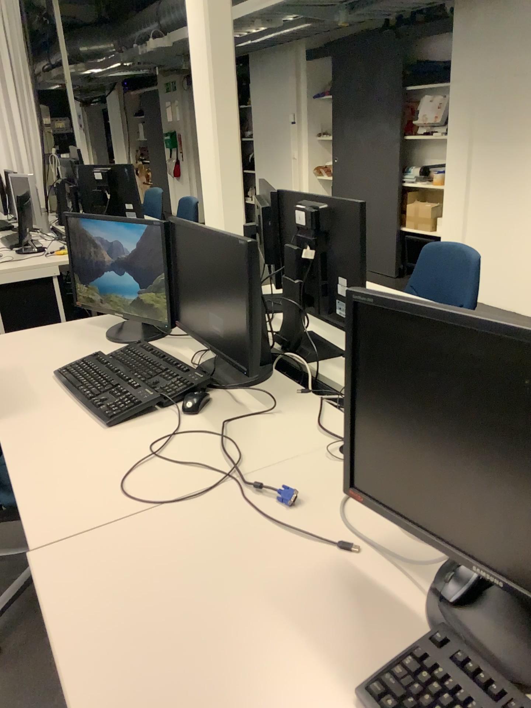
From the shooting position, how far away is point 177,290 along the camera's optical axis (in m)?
1.90

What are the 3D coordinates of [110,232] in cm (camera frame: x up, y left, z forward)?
(42, 56, 214)

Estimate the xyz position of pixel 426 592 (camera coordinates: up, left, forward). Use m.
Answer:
(-0.39, -0.26, 0.93)

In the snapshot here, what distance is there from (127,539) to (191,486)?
19 centimetres

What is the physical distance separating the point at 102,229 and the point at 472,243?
3.32 metres

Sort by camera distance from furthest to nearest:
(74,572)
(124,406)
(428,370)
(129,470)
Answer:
1. (124,406)
2. (129,470)
3. (74,572)
4. (428,370)

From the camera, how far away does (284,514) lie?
1.15 metres

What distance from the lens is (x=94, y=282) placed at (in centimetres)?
224

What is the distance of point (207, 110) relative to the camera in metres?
3.49

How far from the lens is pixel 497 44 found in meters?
4.08

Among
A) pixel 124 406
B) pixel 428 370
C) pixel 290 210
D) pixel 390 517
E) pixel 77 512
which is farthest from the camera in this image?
pixel 290 210

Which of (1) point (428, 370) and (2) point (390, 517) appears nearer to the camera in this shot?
(1) point (428, 370)

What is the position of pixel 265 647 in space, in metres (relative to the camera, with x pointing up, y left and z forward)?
(-0.44, 0.00, 0.86)

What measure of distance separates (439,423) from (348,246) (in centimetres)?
90

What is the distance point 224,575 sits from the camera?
1.00 meters

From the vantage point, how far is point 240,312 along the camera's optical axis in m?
1.56

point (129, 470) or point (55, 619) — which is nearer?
point (55, 619)

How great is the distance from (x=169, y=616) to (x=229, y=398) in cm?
77

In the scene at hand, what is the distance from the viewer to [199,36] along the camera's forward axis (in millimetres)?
3438

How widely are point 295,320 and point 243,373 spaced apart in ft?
1.31

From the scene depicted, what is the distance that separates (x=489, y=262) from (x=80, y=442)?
155 inches

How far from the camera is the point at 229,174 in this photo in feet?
11.7

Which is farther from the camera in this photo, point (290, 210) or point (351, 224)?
point (290, 210)
